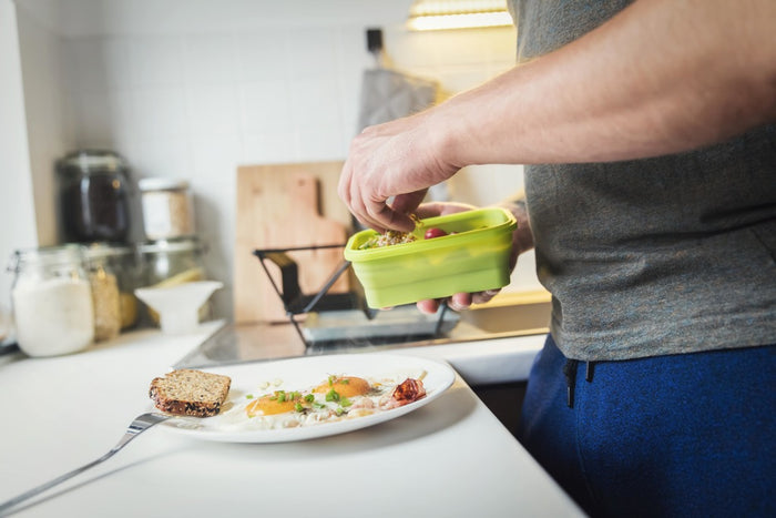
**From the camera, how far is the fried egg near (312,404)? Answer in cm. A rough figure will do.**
Around 73 centimetres.

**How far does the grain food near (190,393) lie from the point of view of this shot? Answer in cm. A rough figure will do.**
Around 73 centimetres.

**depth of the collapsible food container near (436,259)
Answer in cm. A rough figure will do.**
Around 78 centimetres.

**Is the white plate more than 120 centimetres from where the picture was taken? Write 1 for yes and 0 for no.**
0

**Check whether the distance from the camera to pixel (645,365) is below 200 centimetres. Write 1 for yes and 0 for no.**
1

